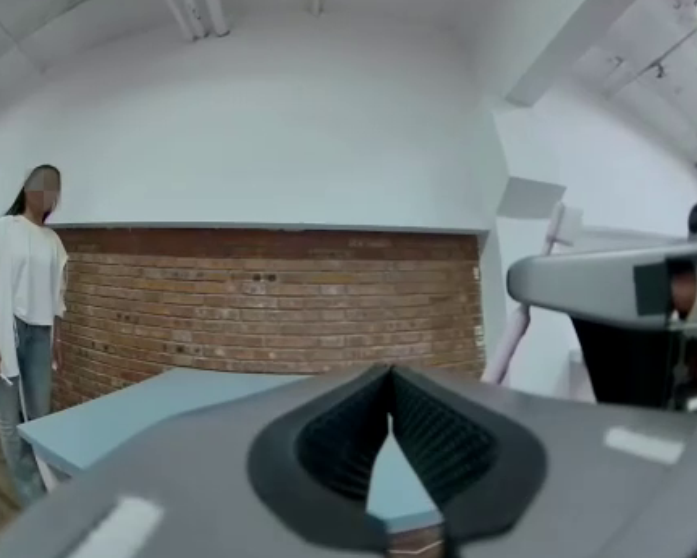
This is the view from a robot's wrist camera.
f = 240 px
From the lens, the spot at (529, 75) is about 71.9 centimeters away.
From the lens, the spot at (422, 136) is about 105.1 centimeters away.
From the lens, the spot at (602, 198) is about 113.2 centimeters away.
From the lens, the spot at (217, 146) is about 98.8 centimeters away.
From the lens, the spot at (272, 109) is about 101.8 centimeters away.
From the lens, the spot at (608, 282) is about 7.0 centimeters away.
